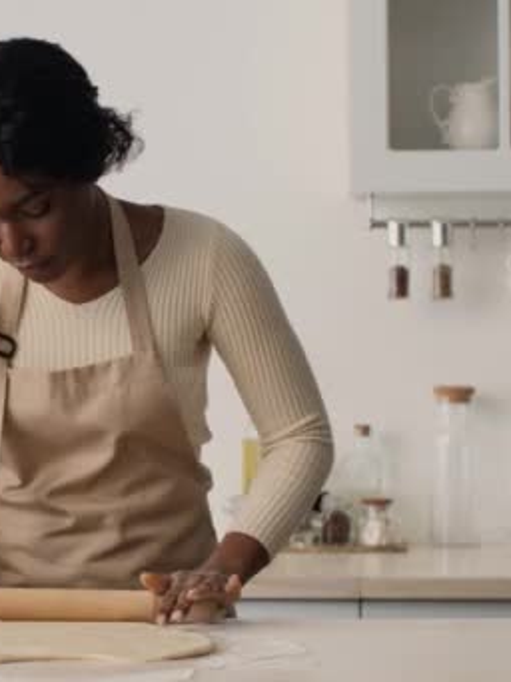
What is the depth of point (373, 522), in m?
3.461
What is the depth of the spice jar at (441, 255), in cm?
350.8
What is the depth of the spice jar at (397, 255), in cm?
352.1
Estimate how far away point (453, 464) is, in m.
3.574
